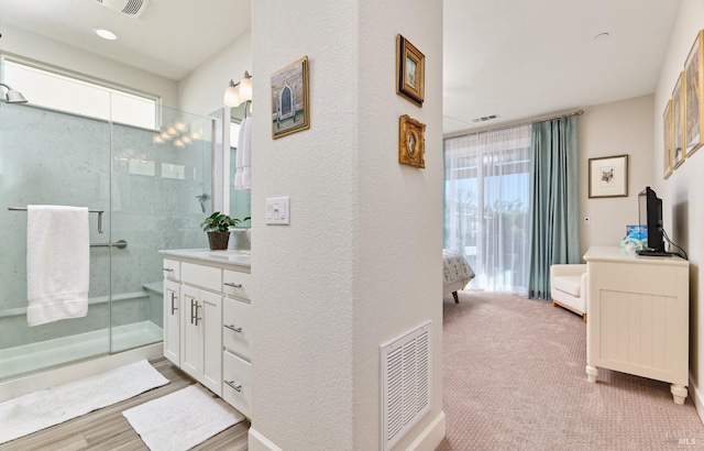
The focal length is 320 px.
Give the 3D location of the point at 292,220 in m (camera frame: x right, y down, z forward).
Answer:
(-0.24, -0.02, 1.28)

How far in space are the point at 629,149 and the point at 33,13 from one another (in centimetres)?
628

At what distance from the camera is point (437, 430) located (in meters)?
1.53

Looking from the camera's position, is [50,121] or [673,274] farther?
[50,121]

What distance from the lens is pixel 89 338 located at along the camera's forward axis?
2611mm

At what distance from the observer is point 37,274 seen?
86.5 inches

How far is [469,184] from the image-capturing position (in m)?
5.40

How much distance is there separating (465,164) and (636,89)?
2256 millimetres

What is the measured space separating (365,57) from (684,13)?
2653mm

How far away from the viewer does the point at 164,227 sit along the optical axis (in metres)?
3.03

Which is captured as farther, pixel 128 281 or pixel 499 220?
pixel 499 220

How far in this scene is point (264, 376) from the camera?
55.4 inches

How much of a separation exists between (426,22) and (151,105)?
3.16 metres

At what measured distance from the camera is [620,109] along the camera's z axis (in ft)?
13.5

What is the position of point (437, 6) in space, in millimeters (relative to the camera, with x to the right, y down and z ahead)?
(410, -1055, 1536)

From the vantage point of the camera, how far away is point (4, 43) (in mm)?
2660

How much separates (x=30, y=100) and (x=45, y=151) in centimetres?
49

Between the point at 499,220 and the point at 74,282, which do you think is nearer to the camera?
the point at 74,282

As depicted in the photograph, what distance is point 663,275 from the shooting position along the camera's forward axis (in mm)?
1934

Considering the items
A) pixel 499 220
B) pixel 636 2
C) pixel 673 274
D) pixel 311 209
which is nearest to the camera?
pixel 311 209

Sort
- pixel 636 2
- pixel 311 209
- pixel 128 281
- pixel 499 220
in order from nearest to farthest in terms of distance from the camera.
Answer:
pixel 311 209
pixel 636 2
pixel 128 281
pixel 499 220

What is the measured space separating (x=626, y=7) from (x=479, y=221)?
10.9ft

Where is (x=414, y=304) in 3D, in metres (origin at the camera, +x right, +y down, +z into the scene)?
(0.27, 0.34, 1.40)
